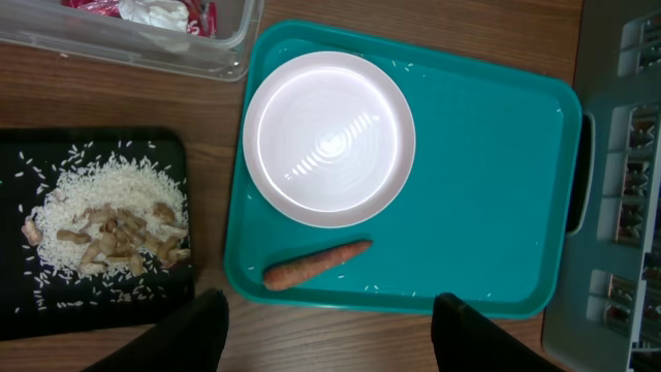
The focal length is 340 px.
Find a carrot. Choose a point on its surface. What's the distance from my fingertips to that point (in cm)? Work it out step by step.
Where the fingertips would meet: pixel (328, 305), depth ≈ 9.5 cm
Carrot: pixel (287, 274), depth ≈ 35.7 cm
Ahead = object depth − fingertip depth = 35.7 − 9.5 = 26.2 cm
Right of the fingertips ≈ -4.6 cm
Down from the fingertips ≈ 5.9 cm
Distance = √(ahead² + right² + down²) = √(26.2² + (-4.6)² + 5.9²) = 27.2 cm
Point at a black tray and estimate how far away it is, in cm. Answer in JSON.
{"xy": [44, 144], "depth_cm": 32.1}
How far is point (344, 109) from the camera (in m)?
0.37
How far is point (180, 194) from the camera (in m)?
0.35
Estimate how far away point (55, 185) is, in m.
0.33
